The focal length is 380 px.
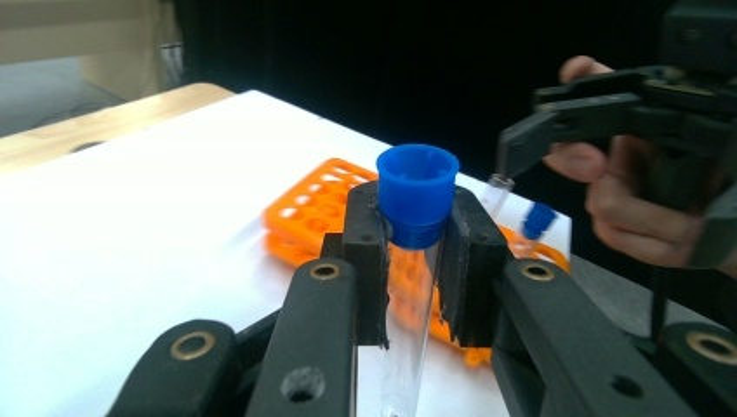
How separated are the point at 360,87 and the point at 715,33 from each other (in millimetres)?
1064

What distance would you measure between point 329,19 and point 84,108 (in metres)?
1.288

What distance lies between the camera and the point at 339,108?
1255mm

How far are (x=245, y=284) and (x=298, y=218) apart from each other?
0.066 meters

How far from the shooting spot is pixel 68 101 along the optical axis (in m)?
1.707

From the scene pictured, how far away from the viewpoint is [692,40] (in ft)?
0.609

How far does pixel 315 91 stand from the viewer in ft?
4.193

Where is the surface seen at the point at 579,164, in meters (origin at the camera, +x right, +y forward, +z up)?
(0.113, 0.200, 0.024)

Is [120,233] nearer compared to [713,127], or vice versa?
[713,127]

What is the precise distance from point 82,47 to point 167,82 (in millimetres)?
314

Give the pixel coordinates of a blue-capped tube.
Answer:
(414, 252)

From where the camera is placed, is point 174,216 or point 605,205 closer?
point 605,205

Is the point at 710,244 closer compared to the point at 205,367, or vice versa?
the point at 205,367

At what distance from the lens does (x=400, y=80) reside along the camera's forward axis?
110.5cm

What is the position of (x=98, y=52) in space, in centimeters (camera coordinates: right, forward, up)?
(-105.0, 145.5, 60.7)

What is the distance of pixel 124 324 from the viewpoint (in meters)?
0.251

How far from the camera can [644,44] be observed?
79.5cm

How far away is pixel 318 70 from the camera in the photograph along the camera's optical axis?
1242 millimetres
